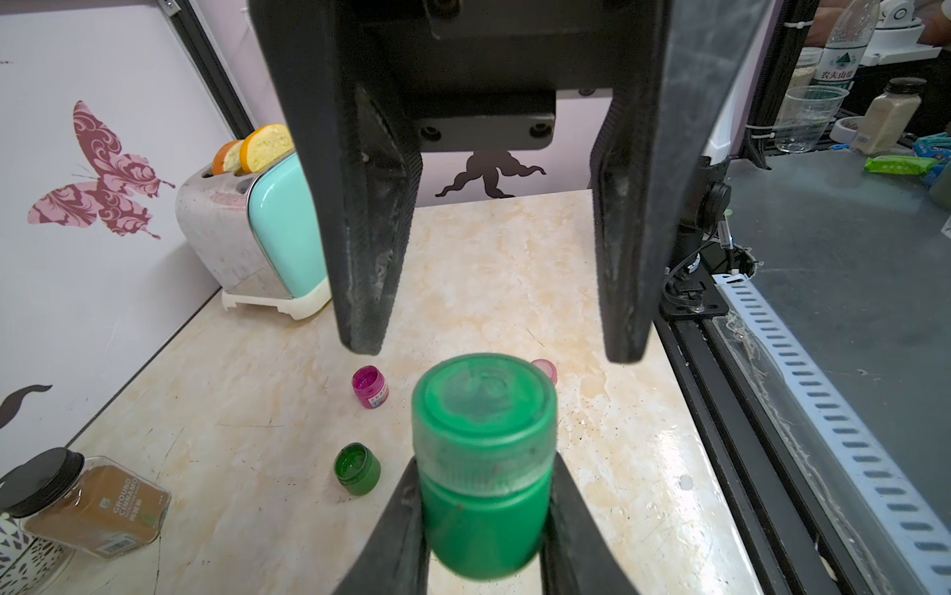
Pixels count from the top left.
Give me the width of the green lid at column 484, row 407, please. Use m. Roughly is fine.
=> 0.03 m.
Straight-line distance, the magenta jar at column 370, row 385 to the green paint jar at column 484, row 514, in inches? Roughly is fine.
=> 13 in.
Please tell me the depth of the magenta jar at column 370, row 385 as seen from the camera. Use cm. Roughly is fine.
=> 37 cm.
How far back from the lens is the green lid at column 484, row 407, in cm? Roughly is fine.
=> 7 cm.
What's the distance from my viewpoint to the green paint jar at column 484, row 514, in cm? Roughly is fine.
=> 7 cm.
